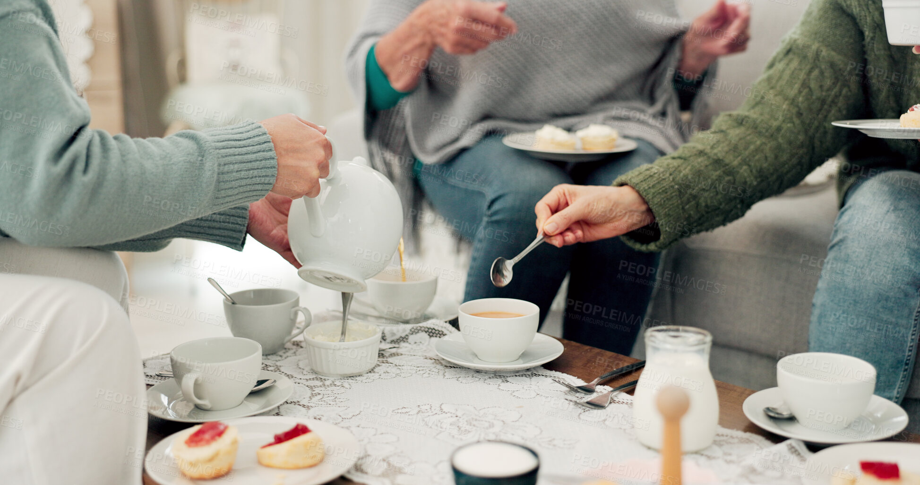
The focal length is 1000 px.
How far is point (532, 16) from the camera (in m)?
1.68
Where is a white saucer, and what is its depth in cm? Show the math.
Pixel: (857, 430)
Opposite edges: (745, 415), (905, 426)
Size in pixels = √((905 − 745)² + (426 − 415)²) = 160 px
Real size ≈ 15.3 cm
Depth = focal length × real size ÷ size in pixels = 1000 × 15.3 ÷ 160 = 95.6 cm
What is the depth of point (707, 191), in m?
1.32
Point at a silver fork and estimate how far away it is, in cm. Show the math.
Pixel: (607, 376)
Opposite edges: (570, 388), (644, 363)
Size in pixels = √((644 − 570)² + (388 − 363)²) = 78 px
Real size ≈ 8.3 cm
Depth = focal length × real size ÷ size in pixels = 1000 × 8.3 ÷ 78 = 106.4 cm
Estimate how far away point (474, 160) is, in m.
1.66
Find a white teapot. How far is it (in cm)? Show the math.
Pixel: (346, 227)
Opposite edges: (320, 285), (373, 168)
Size in pixels = √((373 − 320)² + (285 − 168)²) = 128 px
Real size ≈ 13.7 cm
Depth = focal length × real size ÷ size in pixels = 1000 × 13.7 ÷ 128 = 107.0 cm
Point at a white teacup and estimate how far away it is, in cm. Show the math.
Pixel: (825, 388)
Opposite edges: (777, 381), (871, 395)
Size in pixels = √((871 − 777)² + (395 − 381)²) = 95 px
Real size ≈ 9.0 cm
Depth = focal length × real size ÷ size in pixels = 1000 × 9.0 ÷ 95 = 94.7 cm
